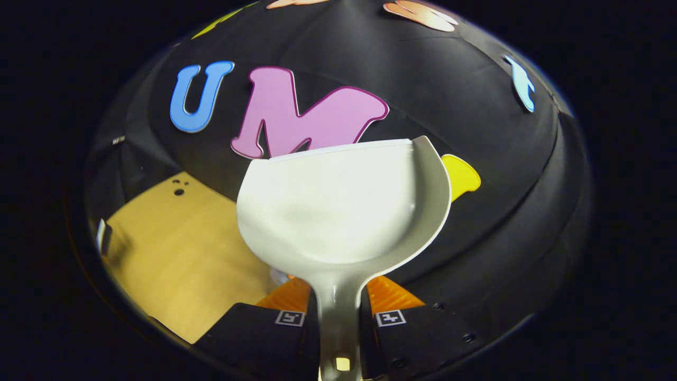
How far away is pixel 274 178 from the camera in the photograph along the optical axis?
0.182m

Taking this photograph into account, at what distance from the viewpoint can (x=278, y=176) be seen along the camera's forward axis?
0.182 meters

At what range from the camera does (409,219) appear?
140 mm
